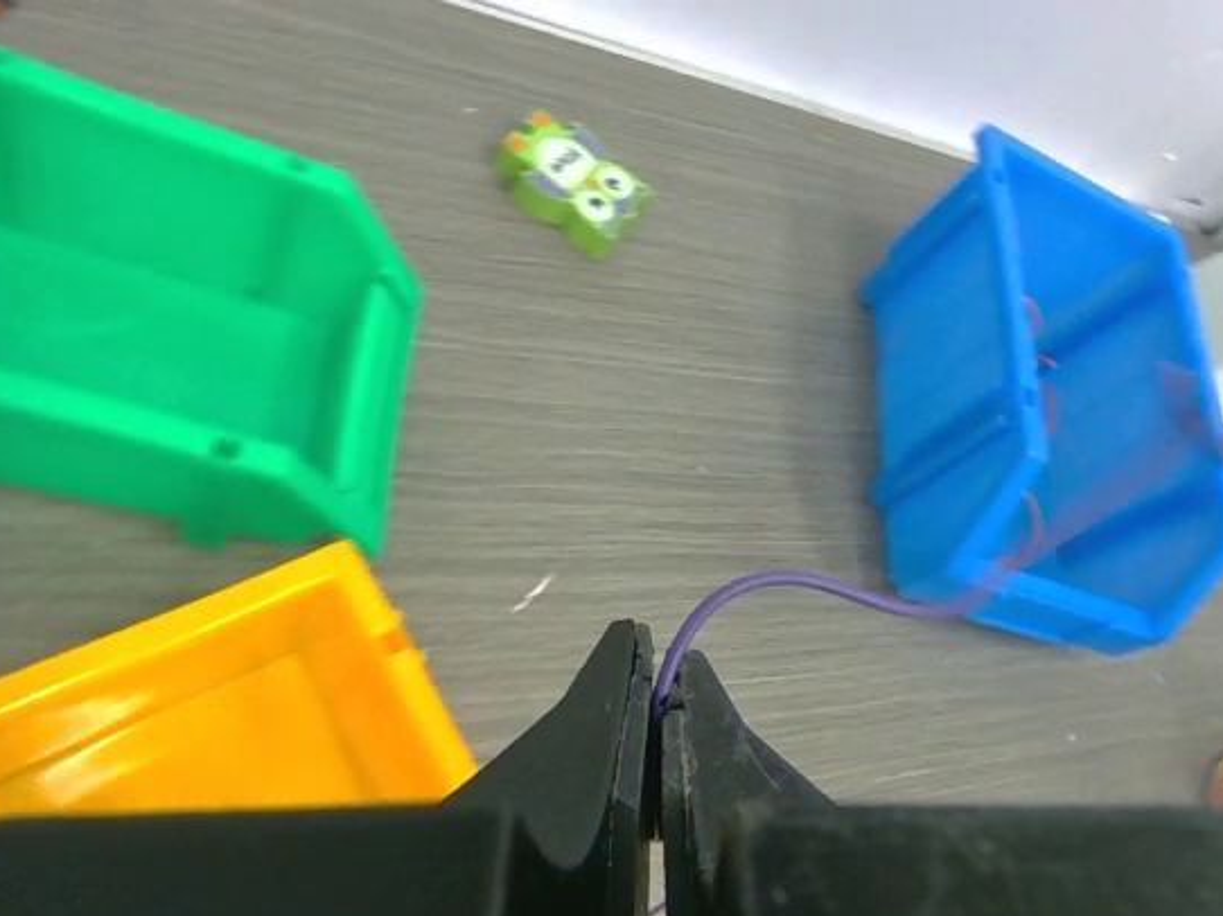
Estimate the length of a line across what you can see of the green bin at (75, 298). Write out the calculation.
Real size ≈ 13.0 cm
Edges: (18, 483), (153, 108)
Apparent size = sqrt((153 - 18)^2 + (483 - 108)^2) = 399 px
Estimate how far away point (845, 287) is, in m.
0.577
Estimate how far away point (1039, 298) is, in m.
0.601
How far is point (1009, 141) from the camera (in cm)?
51.0
